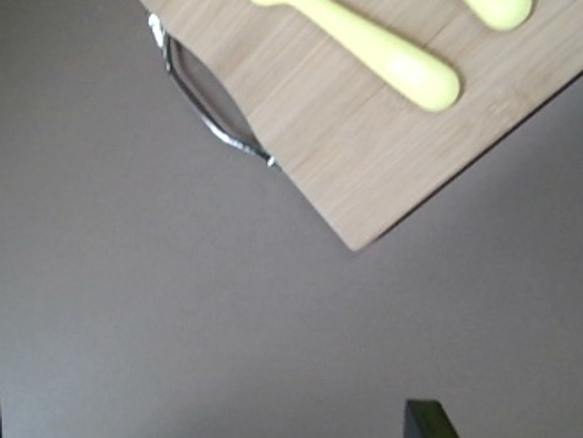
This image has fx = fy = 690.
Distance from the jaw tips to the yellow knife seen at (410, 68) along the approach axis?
The forward distance from the fingertips along the tool axis to the yellow knife seen at (410, 68) is 163 millimeters.
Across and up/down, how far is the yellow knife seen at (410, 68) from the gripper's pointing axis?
The in-plane displacement from the gripper axis to the yellow knife seen at (410, 68) amounts to 84 millimeters to the right and 86 millimeters up.
